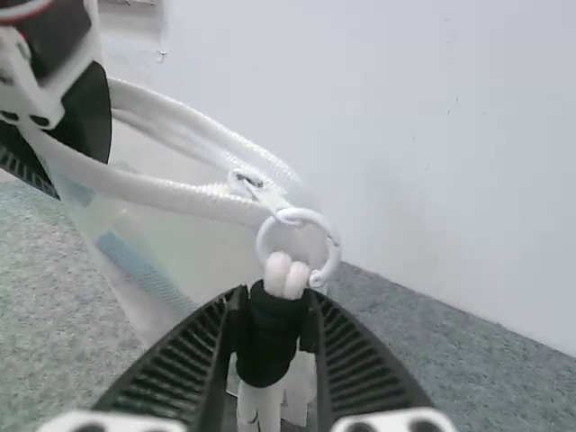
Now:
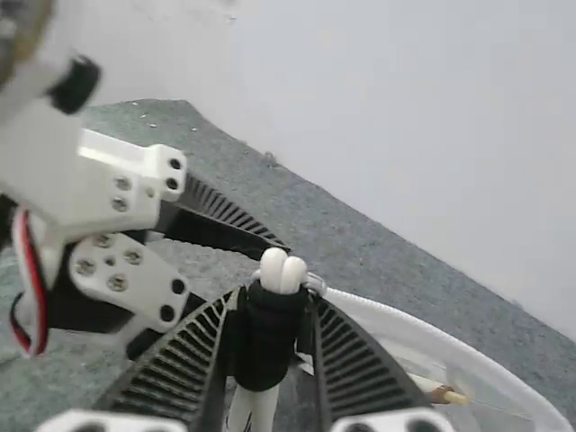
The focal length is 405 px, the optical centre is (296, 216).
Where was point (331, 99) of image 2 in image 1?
[297, 125]
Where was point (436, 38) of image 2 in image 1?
[423, 21]
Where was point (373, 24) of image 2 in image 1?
[336, 21]
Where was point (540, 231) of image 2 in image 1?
out of view
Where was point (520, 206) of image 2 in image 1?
out of view
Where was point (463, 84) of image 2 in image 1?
[470, 75]
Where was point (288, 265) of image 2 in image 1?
moved
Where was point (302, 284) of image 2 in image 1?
on the gripper
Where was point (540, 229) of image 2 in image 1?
out of view
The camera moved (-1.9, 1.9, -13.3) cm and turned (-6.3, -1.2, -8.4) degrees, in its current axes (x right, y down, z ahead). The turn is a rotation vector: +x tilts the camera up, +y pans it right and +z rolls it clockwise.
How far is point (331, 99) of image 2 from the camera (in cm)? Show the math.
Match in image 1: (297, 125)
Lens distortion: small
Without the rotation = (297, 125) rotated by (6.3, 1.2, 8.4) degrees = (323, 79)
Disparity in y = 79 - 99 = -20 px
Pixels from centre = 79 - 216 = -137 px
Depth = (focal length * move down - pixels from centre * move ahead) / disparity = (405 * 1.9 - (-137) * (-13.3)) / (-20) = (769.5 - 1822.1) / (-20) = -1052.6 / (-20) = 52.6 cm
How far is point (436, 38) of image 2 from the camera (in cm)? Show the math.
Match in image 1: (423, 21)
Lens distortion: small
Without the rotation = (423, 21) rotated by (6.3, 1.2, 8.4) degrees = (473, -15)
Disparity in y = -15 - 38 = -53 px
Pixels from centre = -15 - 216 = -231 px
Depth = (focal length * move down - pixels from centre * move ahead) / disparity = (405 * 1.9 - (-231) * (-13.3)) / (-53) = (769.5 - 3072.3) / (-53) = -2302.8 / (-53) = 43.4 cm
